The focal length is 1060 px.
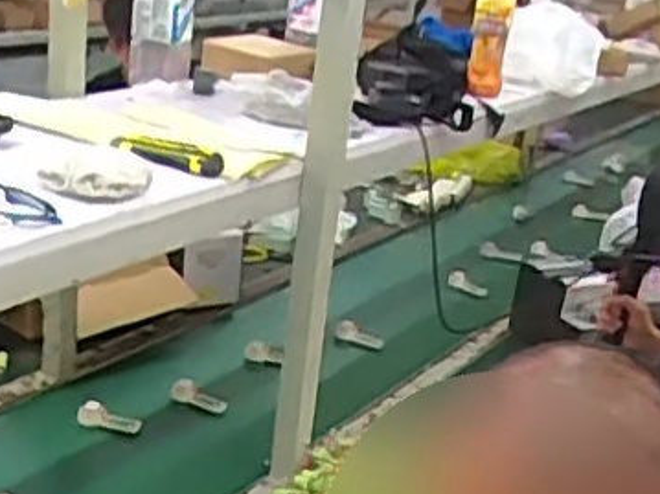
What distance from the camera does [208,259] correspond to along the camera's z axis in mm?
1931

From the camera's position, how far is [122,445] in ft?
4.977

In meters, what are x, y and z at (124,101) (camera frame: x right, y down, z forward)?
(-0.305, -0.215, 1.566)

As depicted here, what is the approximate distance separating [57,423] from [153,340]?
365 millimetres

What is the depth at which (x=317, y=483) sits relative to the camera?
1411mm

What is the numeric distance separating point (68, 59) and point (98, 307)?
0.449 meters

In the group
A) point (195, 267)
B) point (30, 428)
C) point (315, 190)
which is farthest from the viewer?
point (195, 267)

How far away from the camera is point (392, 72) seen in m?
1.747

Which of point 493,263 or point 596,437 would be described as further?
point 493,263

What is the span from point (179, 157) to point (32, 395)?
1.949 feet

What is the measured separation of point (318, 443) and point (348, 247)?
1.125m

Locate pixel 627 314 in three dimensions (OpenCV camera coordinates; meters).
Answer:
(0.510, 0.117, 1.842)

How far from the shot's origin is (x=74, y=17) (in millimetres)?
1467

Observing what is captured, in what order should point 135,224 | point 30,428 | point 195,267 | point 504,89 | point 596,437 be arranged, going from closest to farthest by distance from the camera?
point 596,437 → point 135,224 → point 30,428 → point 195,267 → point 504,89

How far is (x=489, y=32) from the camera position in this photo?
1977mm

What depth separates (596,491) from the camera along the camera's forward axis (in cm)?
70.2

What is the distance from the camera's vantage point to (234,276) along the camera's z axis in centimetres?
200.8

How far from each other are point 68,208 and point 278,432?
1.916 ft

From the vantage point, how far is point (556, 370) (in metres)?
0.710

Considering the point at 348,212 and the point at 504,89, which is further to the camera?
the point at 348,212

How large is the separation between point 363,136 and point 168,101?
0.291 m

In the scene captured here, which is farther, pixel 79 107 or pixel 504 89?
pixel 504 89

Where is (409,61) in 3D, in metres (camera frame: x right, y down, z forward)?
(0.129, -0.305, 1.759)
